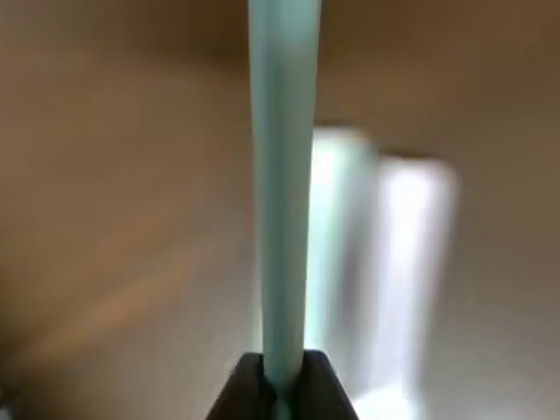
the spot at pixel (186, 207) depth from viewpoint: 24.0 centimetres
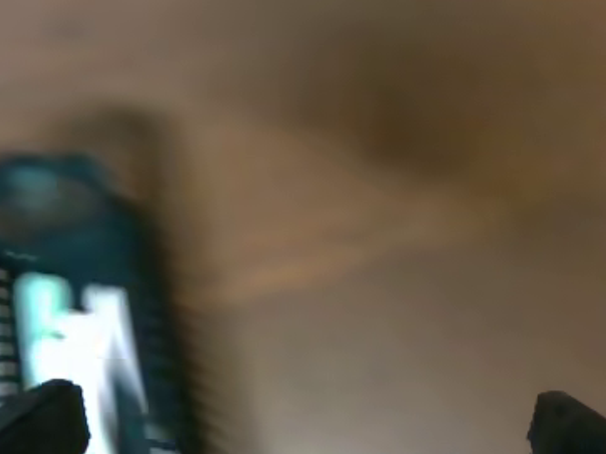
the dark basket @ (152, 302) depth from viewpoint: 33.7 centimetres
